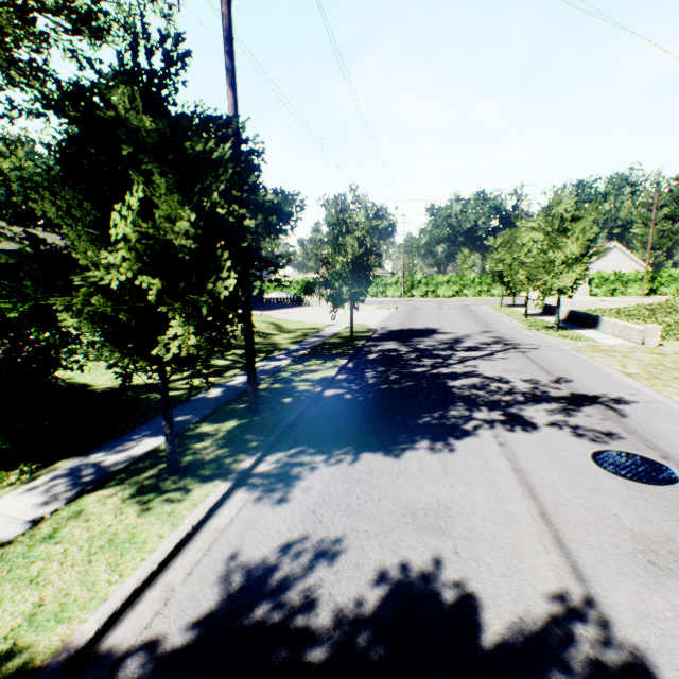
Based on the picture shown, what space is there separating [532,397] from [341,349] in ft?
26.5

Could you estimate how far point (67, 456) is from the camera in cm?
653

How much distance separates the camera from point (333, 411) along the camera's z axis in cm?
852

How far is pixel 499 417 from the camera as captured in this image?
25.8ft

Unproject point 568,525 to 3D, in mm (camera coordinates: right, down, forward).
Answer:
(3004, 2447, 4461)

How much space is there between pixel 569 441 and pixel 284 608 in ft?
19.8

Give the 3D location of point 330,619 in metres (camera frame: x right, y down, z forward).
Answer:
(-0.09, 2.73, 3.31)

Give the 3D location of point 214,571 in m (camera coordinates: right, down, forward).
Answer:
(-1.43, 2.66, 3.90)

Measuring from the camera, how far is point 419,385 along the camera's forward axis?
1030 centimetres

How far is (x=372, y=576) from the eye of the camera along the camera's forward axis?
3771 millimetres

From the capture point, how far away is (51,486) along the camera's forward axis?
213 inches

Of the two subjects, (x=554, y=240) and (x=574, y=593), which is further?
(x=554, y=240)

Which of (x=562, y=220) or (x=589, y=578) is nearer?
(x=589, y=578)

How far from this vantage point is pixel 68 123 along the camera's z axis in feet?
14.3

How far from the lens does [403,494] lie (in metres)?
5.18

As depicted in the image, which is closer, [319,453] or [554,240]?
[319,453]

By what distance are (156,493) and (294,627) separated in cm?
306

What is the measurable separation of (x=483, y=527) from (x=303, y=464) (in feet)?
9.94

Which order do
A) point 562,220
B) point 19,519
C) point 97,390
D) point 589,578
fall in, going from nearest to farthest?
1. point 589,578
2. point 19,519
3. point 97,390
4. point 562,220

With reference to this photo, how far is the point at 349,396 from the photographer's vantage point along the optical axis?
9555 millimetres

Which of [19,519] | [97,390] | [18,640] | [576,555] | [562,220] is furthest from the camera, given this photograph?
[562,220]

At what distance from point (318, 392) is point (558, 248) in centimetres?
1619

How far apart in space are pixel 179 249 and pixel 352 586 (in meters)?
4.27
